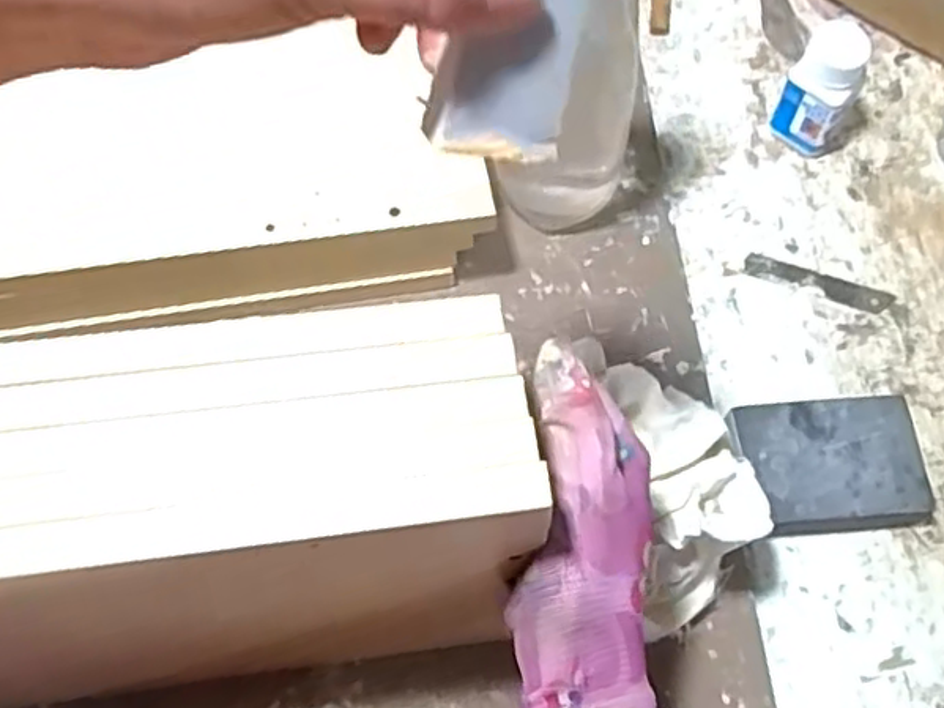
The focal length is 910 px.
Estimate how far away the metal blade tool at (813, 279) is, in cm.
56.0
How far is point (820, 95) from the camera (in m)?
0.55
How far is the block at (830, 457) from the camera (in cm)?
49.8
